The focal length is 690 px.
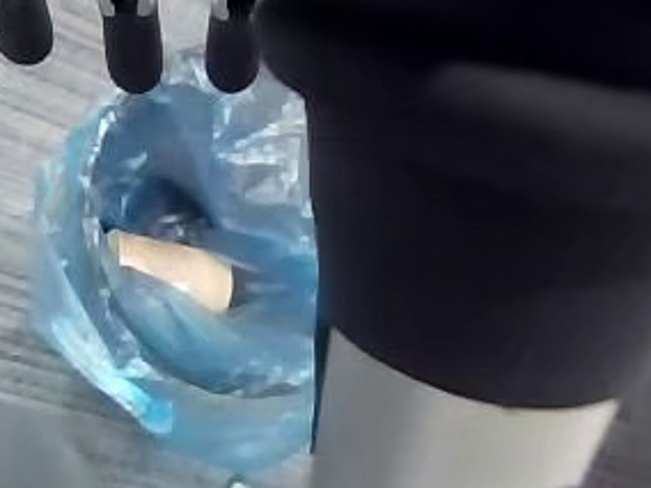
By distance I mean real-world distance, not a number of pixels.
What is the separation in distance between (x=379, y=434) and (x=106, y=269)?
0.303 metres

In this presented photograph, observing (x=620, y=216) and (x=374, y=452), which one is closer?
(x=620, y=216)

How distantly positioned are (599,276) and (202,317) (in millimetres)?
379

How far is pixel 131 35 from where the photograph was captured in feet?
0.506

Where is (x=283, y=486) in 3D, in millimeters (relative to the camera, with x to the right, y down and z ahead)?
(-42, 225, 669)

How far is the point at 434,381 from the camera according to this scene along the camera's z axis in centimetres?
7.6

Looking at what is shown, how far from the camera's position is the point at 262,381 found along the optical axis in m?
0.406

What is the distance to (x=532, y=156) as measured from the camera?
0.186ft

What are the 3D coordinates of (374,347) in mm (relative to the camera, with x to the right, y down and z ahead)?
(5, 11, 78)

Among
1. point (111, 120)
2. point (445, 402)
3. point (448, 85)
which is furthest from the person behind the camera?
point (111, 120)

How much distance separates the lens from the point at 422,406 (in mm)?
79

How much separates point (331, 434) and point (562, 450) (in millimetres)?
28

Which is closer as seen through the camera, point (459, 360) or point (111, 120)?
point (459, 360)

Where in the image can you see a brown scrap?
[170, 276]

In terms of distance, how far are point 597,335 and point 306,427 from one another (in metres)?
0.370

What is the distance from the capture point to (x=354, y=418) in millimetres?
86

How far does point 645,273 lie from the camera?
2.59 inches

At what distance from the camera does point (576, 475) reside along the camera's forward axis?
0.089 meters
